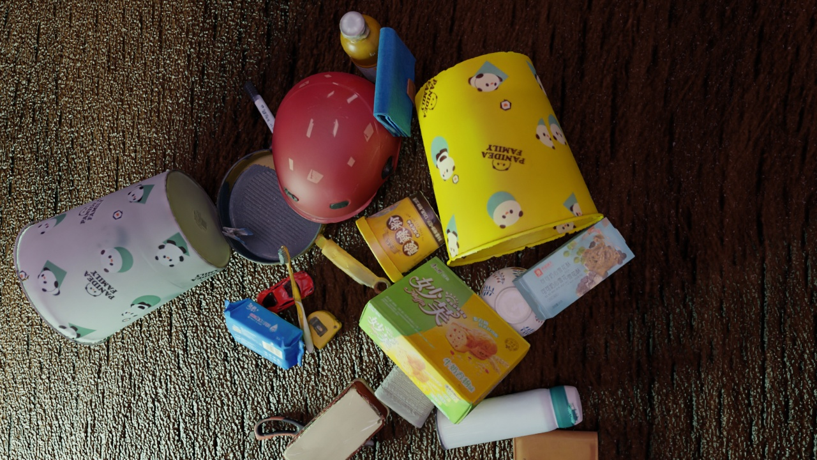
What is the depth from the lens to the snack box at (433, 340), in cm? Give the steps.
Edge pixels: (390, 286), (494, 388)
Real span across the line of sight ≈ 21.9 cm
Apparent span = √((494 − 390)² + (388 − 286)²) = 146 px
Focal length ≈ 590 px
Depth = focal length × real span ÷ apparent span = 590 × 21.9 ÷ 146 = 88.5 cm
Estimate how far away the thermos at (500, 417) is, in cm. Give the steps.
Edge pixels: (437, 431), (581, 402)
Real span across the line of sight ≈ 23.0 cm
Apparent span = √((581 − 437)² + (431 − 402)²) = 147 px
Depth = focal length × real span ÷ apparent span = 590 × 23.0 ÷ 147 = 92.3 cm
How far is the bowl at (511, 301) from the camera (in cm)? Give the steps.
Edge pixels: (498, 269), (522, 336)
Real span across the line of sight ≈ 11.2 cm
Apparent span = √((522 − 498)² + (336 − 269)²) = 71 px
Depth = focal length × real span ÷ apparent span = 590 × 11.2 ÷ 71 = 93.1 cm
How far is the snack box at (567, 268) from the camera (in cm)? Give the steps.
Edge pixels: (527, 302), (621, 235)
Real span across the line of sight ≈ 17.5 cm
Apparent span = √((621 − 527)² + (302 − 235)²) = 115 px
Depth = focal length × real span ÷ apparent span = 590 × 17.5 ÷ 115 = 89.8 cm
